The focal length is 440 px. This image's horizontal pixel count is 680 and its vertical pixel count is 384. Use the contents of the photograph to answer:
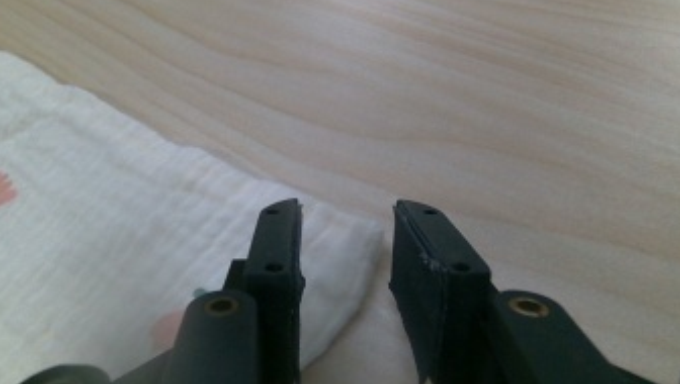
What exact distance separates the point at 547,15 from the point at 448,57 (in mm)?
37

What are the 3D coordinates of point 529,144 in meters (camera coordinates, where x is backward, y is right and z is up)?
(-0.132, 0.054, 0.014)

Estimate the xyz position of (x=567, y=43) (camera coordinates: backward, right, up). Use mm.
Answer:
(-148, 73, 48)

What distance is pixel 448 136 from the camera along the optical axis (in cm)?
13.7

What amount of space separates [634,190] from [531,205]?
2.6cm

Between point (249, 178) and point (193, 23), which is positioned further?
point (193, 23)

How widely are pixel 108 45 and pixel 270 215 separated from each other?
14.1 centimetres

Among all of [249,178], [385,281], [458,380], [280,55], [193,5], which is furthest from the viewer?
[193,5]

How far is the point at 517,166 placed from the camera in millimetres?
129

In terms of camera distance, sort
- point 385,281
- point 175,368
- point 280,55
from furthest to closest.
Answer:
point 280,55 > point 385,281 > point 175,368

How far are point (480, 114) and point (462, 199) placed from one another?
1.20 inches

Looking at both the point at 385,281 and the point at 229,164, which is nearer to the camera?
the point at 385,281

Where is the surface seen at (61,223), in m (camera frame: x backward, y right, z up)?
(-0.141, -0.094, -0.011)

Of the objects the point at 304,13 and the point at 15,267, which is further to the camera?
the point at 304,13

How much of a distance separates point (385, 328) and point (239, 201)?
58 millimetres

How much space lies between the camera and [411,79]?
0.150 metres

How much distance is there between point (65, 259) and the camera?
0.134 m

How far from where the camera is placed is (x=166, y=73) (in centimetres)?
16.9

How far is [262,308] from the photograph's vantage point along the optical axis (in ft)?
0.232

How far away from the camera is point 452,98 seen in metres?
0.143

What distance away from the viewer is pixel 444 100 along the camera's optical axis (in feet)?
0.472

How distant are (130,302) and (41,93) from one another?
0.355ft

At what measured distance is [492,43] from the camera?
15.2 cm
